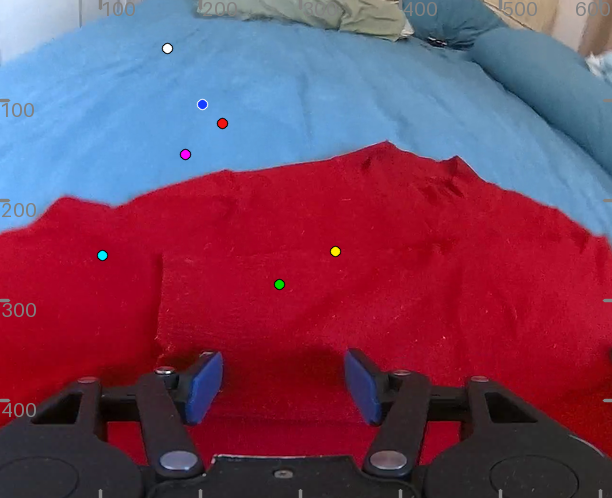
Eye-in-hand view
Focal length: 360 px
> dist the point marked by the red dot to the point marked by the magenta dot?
Approximately 0.069 meters.
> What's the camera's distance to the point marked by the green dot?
It's roughly 0.182 meters from the lens.
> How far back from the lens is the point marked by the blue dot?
I'd say 0.352 meters.
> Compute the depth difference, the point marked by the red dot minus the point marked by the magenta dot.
About 0.051 meters further away.
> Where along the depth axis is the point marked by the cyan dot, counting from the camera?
Looks like 0.176 meters.
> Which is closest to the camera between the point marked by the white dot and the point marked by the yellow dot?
I'd say the point marked by the yellow dot.
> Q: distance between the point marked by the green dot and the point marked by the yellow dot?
Around 0.044 meters, point to point.
